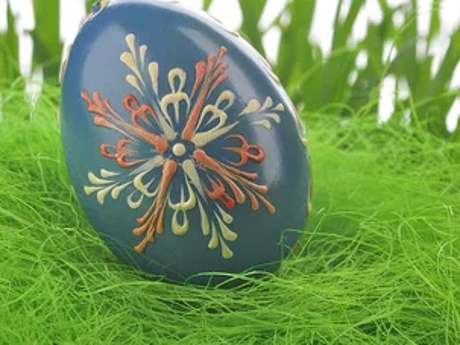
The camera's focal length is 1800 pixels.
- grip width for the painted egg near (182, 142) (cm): 4.0
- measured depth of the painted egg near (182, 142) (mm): 318
